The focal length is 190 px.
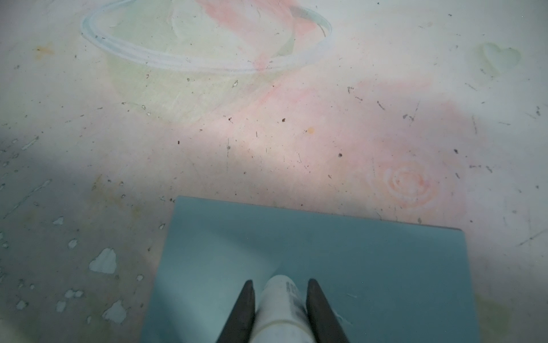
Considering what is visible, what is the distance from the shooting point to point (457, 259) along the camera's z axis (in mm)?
138

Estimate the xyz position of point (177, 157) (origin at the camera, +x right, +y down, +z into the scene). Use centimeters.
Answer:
(-8.8, -1.8, 16.7)

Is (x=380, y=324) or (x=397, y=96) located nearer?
(x=380, y=324)

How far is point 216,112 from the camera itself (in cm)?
17.8

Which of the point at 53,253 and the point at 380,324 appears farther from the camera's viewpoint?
the point at 53,253

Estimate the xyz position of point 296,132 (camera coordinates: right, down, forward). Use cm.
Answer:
(1.6, -3.8, 17.0)

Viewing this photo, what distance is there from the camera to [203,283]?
13.7 centimetres

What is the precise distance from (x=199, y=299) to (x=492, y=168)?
0.245 m

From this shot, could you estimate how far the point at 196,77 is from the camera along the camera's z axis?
0.623 ft

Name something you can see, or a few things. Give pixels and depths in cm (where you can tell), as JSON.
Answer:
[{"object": "heart", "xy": [501, 58], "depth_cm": 18.4}, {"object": "white tube", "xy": [280, 306], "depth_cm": 7.6}, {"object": "tabletop", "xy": [267, 133], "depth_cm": 17.0}, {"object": "pink swirl", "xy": [404, 181], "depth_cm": 15.5}, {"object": "envelope", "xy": [370, 267], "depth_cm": 13.8}, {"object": "pale ring", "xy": [207, 67]}]

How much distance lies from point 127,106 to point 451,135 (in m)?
0.293

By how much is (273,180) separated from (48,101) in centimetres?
23.3

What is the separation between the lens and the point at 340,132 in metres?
0.168

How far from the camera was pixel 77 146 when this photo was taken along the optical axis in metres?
0.174

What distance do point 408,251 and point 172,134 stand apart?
21.1 cm

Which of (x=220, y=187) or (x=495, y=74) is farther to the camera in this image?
(x=495, y=74)

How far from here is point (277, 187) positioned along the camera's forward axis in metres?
0.157

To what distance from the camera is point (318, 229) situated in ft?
0.479
